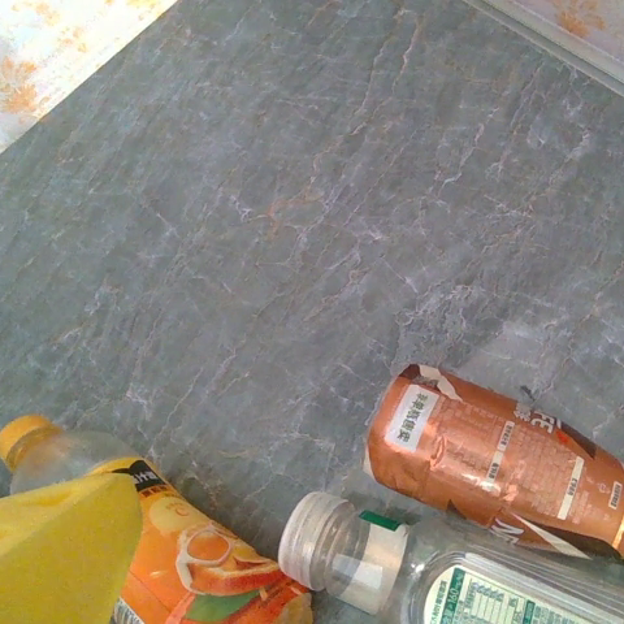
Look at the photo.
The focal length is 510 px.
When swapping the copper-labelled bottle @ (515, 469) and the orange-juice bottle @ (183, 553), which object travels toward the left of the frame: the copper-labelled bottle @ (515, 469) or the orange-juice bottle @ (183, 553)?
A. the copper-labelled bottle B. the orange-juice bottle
A
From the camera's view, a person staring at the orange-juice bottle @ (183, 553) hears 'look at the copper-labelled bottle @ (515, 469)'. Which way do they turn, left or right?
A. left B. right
B
